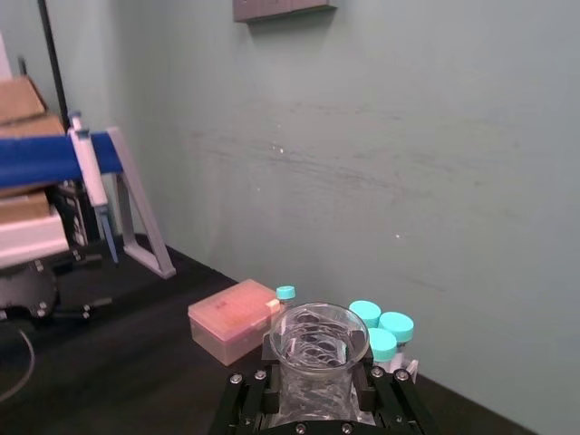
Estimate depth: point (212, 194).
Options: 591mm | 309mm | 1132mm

1132mm

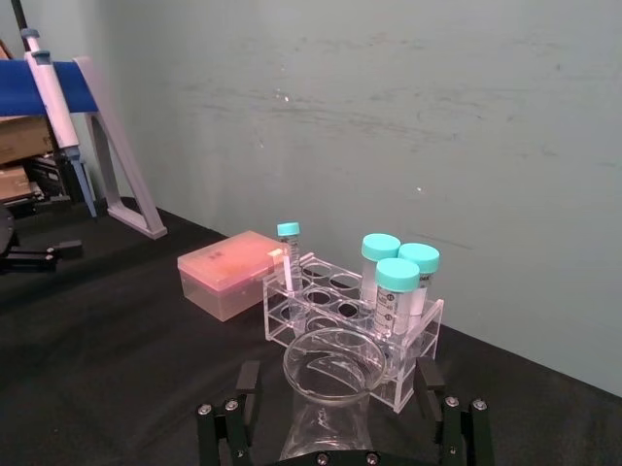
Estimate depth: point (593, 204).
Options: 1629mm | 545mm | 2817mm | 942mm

545mm

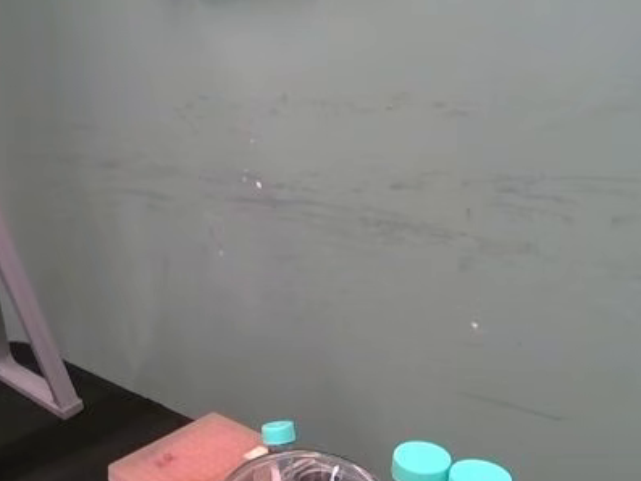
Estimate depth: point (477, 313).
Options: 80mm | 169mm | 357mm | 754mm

754mm

